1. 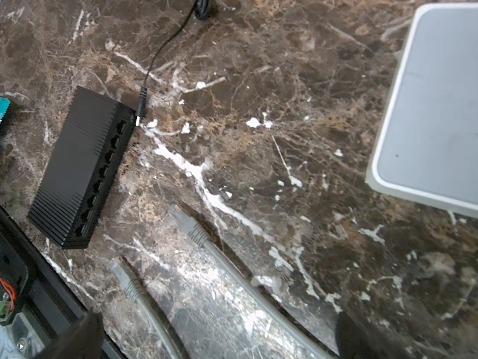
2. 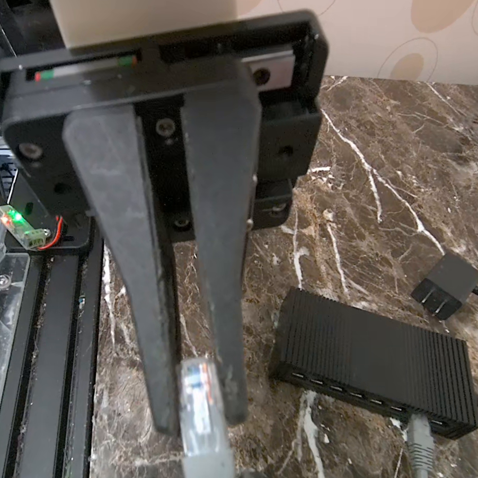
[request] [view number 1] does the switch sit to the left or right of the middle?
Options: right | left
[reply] left
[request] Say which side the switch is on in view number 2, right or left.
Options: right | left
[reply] right
